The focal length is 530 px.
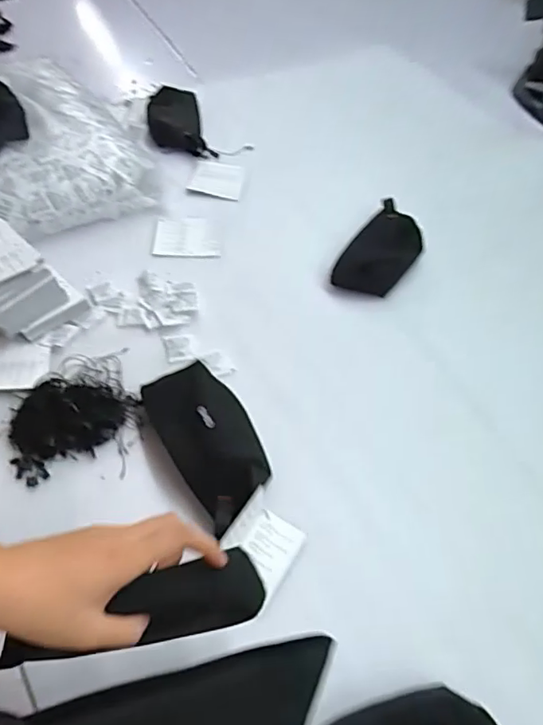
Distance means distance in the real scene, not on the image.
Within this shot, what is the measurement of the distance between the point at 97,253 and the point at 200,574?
22.02 inches

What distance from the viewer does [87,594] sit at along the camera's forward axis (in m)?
0.331

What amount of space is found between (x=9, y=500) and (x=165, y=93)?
0.876 meters

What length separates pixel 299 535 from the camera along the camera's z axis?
54.6cm

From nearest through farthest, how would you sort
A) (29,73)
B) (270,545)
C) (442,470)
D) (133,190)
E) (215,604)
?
(215,604)
(270,545)
(442,470)
(133,190)
(29,73)

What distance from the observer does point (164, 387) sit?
620 mm

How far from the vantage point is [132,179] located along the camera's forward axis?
84.7cm

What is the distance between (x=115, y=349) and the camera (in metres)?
0.683

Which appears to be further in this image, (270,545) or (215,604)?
(270,545)

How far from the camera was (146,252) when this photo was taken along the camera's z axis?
818mm

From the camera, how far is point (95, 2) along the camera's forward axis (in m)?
1.738

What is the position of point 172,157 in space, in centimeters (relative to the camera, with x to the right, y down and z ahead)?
(-18.5, -38.3, 99.6)

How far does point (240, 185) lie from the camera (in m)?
0.948

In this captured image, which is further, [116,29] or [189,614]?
[116,29]

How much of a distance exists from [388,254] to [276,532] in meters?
0.463

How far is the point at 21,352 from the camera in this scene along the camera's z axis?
2.184 ft

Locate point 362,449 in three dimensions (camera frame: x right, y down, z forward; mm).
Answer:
(112, 107, 654)

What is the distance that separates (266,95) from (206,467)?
103.9 centimetres

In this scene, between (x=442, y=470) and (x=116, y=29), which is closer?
(x=442, y=470)

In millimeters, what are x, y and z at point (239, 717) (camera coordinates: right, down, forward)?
(-20, 222, 333)

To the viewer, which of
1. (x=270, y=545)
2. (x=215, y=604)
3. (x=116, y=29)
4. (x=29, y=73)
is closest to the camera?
(x=215, y=604)

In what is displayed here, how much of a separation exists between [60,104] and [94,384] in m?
0.564

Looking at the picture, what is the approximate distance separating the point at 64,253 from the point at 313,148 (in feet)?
2.905
